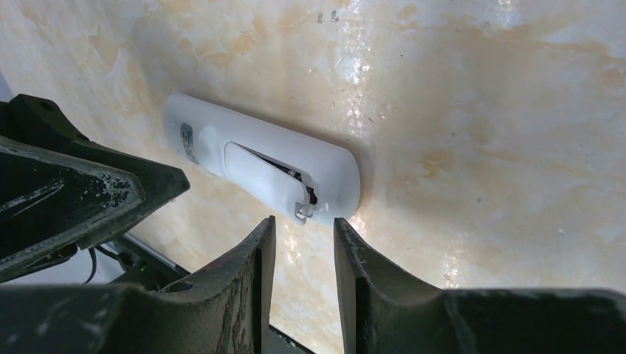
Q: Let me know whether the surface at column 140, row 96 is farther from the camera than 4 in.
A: yep
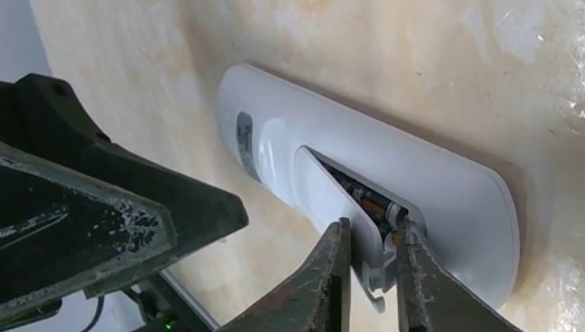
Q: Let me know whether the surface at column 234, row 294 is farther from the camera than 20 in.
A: nope
